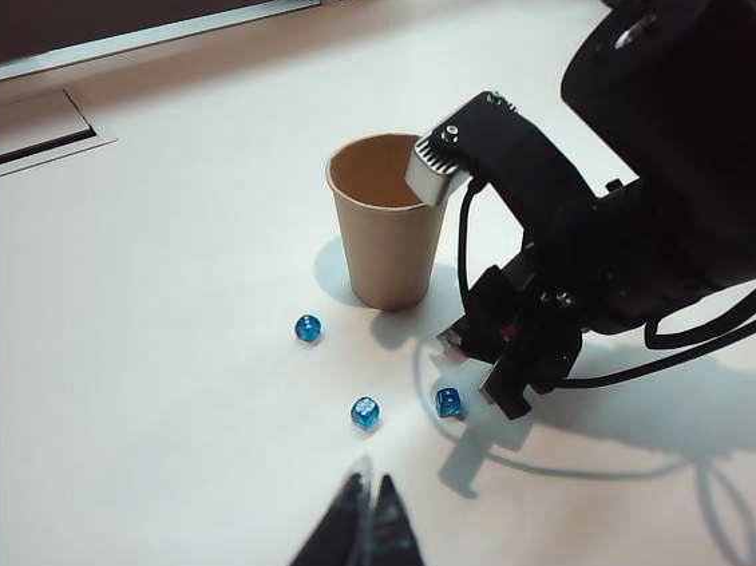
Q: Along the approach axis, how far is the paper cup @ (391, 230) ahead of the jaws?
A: 0.231 m
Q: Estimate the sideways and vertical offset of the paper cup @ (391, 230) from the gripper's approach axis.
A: left: 0.013 m; down: 0.069 m
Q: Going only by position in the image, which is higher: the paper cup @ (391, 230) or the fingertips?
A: the paper cup @ (391, 230)
